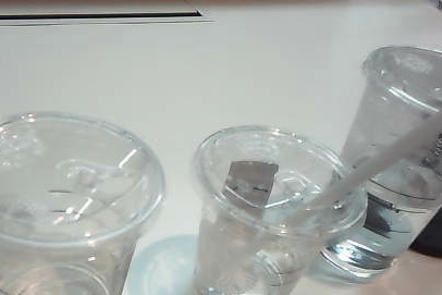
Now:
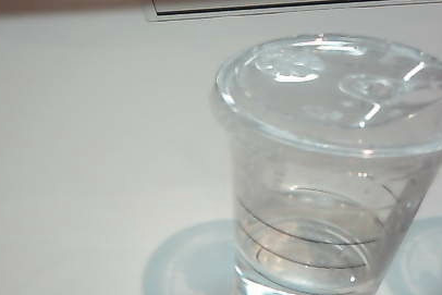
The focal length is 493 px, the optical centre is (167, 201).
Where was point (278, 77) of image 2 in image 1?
[0, 165]
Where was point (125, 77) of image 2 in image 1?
out of view
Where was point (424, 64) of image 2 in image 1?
[124, 147]
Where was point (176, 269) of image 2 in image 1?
out of view
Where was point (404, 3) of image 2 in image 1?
[166, 21]
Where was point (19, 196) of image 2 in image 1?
out of view
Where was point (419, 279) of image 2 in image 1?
out of view
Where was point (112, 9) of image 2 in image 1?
out of view
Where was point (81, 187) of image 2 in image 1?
out of view
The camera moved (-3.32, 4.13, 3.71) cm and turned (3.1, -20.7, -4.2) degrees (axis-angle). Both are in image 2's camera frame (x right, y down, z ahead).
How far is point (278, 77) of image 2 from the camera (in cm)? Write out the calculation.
Same point in image 1: (0, 165)
Lens distortion: small
With the camera's turn undone = (0, 165) rotated by (-3.1, 20.7, 4.2) degrees = (186, 188)
Shift in y = 188 − 77 = 111 px
Pixels from centre = 188 − 201 = -13 px
Depth = (focal length × move down − pixels from centre × move ahead) ÷ shift = (493 × 4.13 − (-13) × 3.71) ÷ 111 = (2036.09 − (-48.23)) ÷ 111 = 2084.32 ÷ 111 = 18.8 cm
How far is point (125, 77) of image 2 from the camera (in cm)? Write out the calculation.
Same point in image 1: out of view, so can't triangulate
Depth ≈ 47.9 cm
